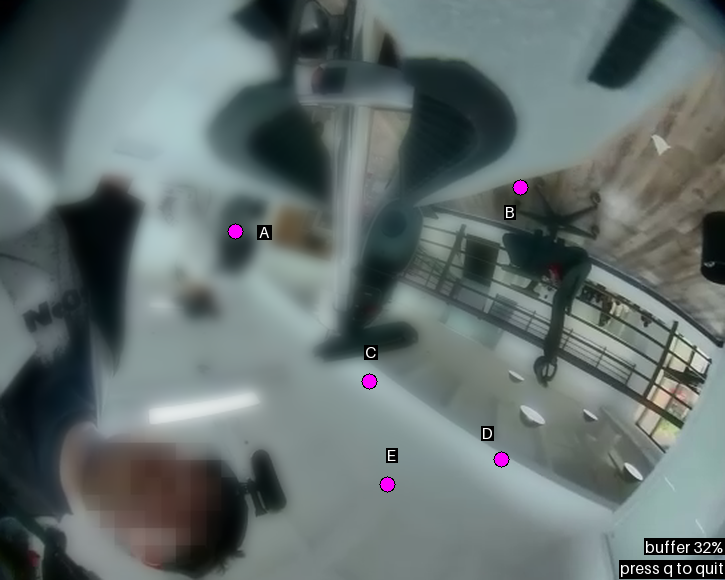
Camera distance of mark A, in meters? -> About 0.95 m
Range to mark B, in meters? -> About 1.06 m
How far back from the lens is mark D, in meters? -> About 1.42 m
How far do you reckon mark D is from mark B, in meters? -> About 2.54 m
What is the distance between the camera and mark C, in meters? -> About 2.49 m
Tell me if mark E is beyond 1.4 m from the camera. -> Yes
